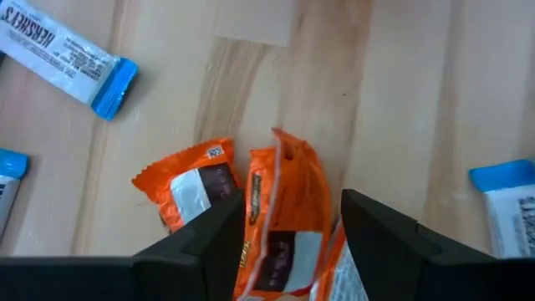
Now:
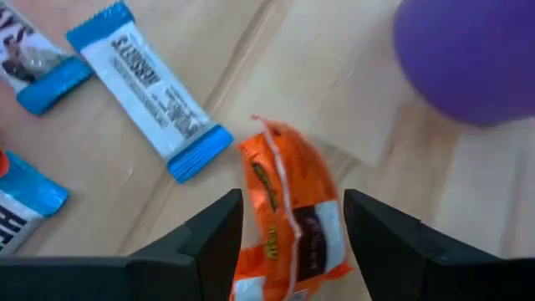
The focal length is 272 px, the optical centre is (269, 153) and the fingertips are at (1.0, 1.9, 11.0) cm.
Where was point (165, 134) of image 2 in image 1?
[77, 82]
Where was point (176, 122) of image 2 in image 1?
[82, 68]
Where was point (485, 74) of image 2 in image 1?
out of view
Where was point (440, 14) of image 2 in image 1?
out of view
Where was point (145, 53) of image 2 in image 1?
[31, 15]
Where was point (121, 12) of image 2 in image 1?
out of view
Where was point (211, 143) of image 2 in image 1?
[121, 77]
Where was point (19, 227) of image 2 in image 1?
[1, 190]
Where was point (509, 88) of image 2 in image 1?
out of view
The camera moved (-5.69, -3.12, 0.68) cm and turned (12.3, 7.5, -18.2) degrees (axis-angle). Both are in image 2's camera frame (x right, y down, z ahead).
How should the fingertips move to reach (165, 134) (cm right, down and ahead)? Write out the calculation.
In image 1: (77, 82)
Lens distortion: small
Corrected for the turn = (77, 82) rotated by (-12.3, -7.5, 18.2) degrees = (57, 73)
Parallax in x = 57 - 165 = -108 px
Pixels from centre = 57 - 269 = -212 px
Depth = (focal length * move right - pixels from centre * move ahead) / parallax = (272 * (-5.69) - (-212) * 0.68) / (-108) = (-1547.68 - (-144.16)) / (-108) = -1403.52 / (-108) = 13.0 cm
Right of the camera = (x - centre x) * depth / focal length = (165 - 269) * 13.0 / 272 = -5.0 cm
Down from the camera = (y - centre y) * depth / focal length = (134 - 153) * 13.0 / 272 = -0.9 cm
Offset = (right, down, depth) - fingertips = (-5.0, -0.9, 13.0) - (1.0, 1.9, 11.0) = (-6.0, -2.8, 2.0) cm
Between the fingers? no
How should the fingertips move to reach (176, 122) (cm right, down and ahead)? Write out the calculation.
In image 1: (82, 68)
Lens distortion: small
Corrected for the turn = (82, 68) rotated by (-12.3, -7.5, 18.2) degrees = (69, 63)
Parallax in x = 69 - 176 = -107 px
Pixels from centre = 69 - 269 = -200 px
Depth = (focal length * move right - pixels from centre * move ahead) / parallax = (272 * (-5.69) - (-200) * 0.68) / (-107) = (-1547.68 - (-136)) / (-107) = -1411.68 / (-107) = 13.2 cm
Right of the camera = (x - centre x) * depth / focal length = (176 - 269) * 13.2 / 272 = -4.5 cm
Down from the camera = (y - centre y) * depth / focal length = (122 - 153) * 13.2 / 272 = -1.5 cm
Offset = (right, down, depth) - fingertips = (-4.5, -1.5, 13.2) - (1.0, 1.9, 11.0) = (-5.5, -3.4, 2.2) cm
Between the fingers? no
